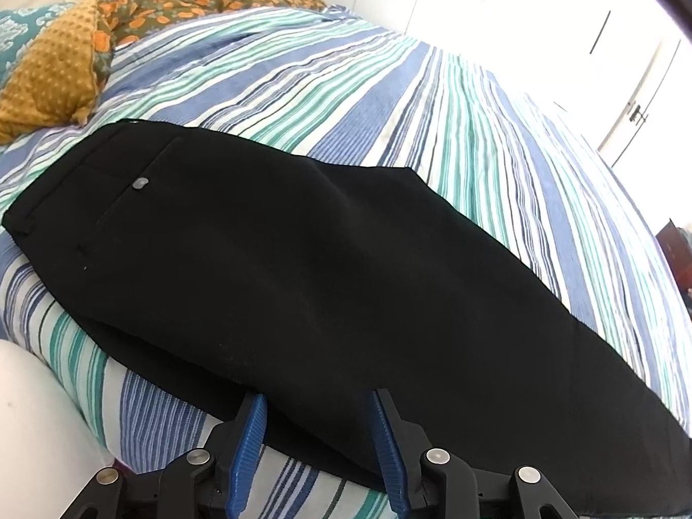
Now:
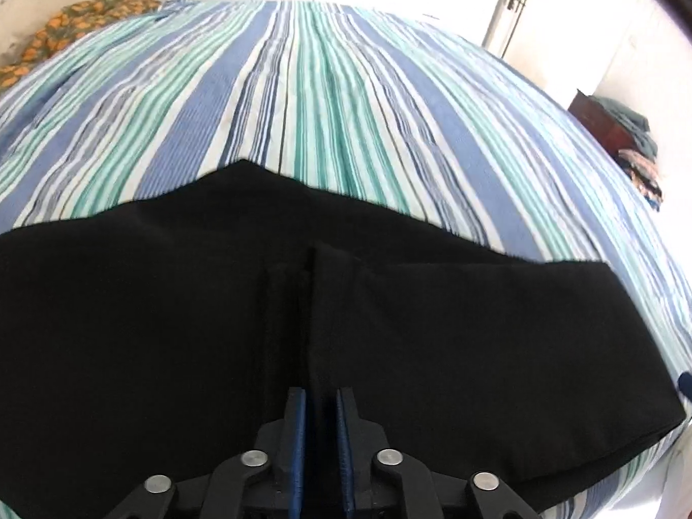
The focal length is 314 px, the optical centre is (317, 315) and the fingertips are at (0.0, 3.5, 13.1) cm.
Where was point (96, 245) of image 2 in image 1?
[285, 172]
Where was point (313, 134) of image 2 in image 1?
[453, 175]
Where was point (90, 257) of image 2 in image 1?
[277, 178]
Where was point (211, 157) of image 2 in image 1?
[371, 157]
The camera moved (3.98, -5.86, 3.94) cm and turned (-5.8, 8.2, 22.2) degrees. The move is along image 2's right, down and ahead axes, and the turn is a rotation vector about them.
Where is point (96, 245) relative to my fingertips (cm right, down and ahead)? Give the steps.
Match in image 1: (285, 172)
Lens distortion: large, but it has little effect on this depth
With the camera's turn undone = (285, 172) rotated by (5.8, -8.2, -22.2) degrees = (173, 160)
Disparity in y = 160 − 245 = -85 px
Pixels from centre = 160 − 315 = -155 px
Depth = (focal length × move down − pixels from centre × move ahead) ÷ disparity = (314 × (-5.86) − (-155) × 3.94) ÷ (-85) = (-1840.04 − (-610.7)) ÷ (-85) = -1229.34 ÷ (-85) = 14.5 cm
Right of the camera ≈ -12.8 cm
Down from the camera ≈ -4.0 cm
From the fingertips = (right, down, depth) − fingertips = (-12.8, -4.0, 14.5) − (0.0, 3.5, 13.1) = (-12.8, -7.5, 1.4) cm
Between the fingers? no
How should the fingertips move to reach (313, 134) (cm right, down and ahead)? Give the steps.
Match in image 1: (453, 175)
Lens distortion: too large to triangulate
Depth ≈ 27.7 cm
Right of the camera ≈ -0.4 cm
Down from the camera ≈ -18.1 cm
From the fingertips = (right, down, depth) − fingertips = (-0.4, -18.1, 27.7) − (0.0, 3.5, 13.1) = (-0.4, -21.6, 14.6) cm
Between the fingers? no
